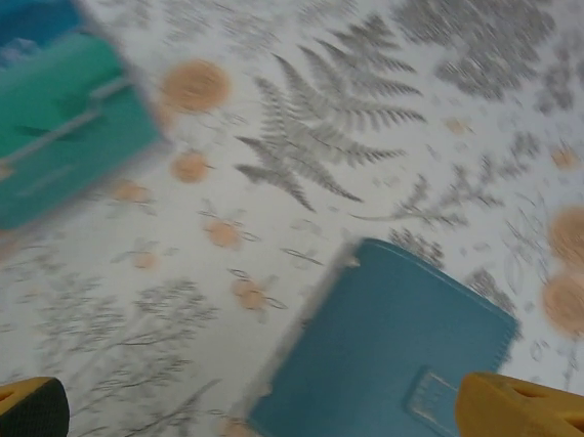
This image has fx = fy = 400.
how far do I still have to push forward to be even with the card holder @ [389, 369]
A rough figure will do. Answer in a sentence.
The along-axis distance from the fingertips to the card holder @ [389, 369] works out to 7 centimetres.
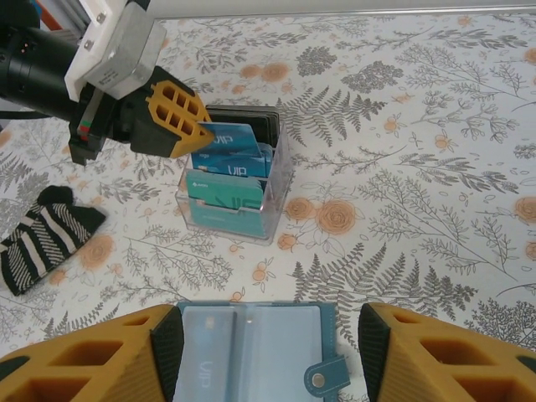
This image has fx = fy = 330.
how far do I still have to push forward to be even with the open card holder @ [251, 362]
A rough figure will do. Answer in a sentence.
The along-axis distance from the fingertips to the open card holder @ [251, 362] works out to 13 centimetres.
